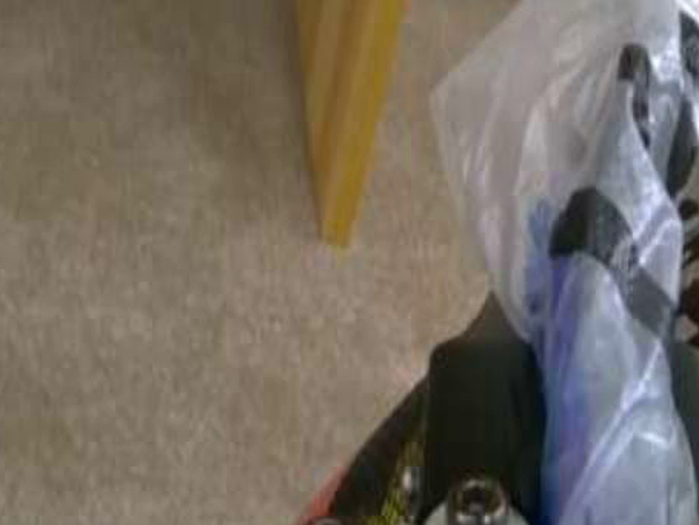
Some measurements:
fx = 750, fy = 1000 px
**What distance separates the spot at pixel [359, 284] from the camera?
[A] 1058 millimeters
[B] 1621 millimeters
[C] 450 millimeters
[D] 690 millimeters**
D

**What distance separates the spot at pixel [31, 31] from the camera?
[A] 210 millimeters
[B] 773 millimeters
[C] 403 millimeters
[D] 1484 millimeters**
B

**What distance separates the spot at pixel [250, 11] from the camera?
[A] 890 millimeters
[B] 1548 millimeters**
A

**What distance separates the spot at pixel [0, 291] from the camera?
[A] 596 millimeters
[B] 867 millimeters**
A

**What distance separates the spot at pixel [507, 191] from the camera?
[A] 132 millimeters
[B] 67 millimeters
[C] 502 millimeters
[D] 257 millimeters**
A

**What distance separates the spot at pixel [314, 307] from the camera?
[A] 660 millimeters
[B] 340 millimeters
[C] 176 millimeters**
A

**How far back from the lens is the spot at pixel [2, 519]?
[A] 498 millimeters
[B] 1010 millimeters**
A

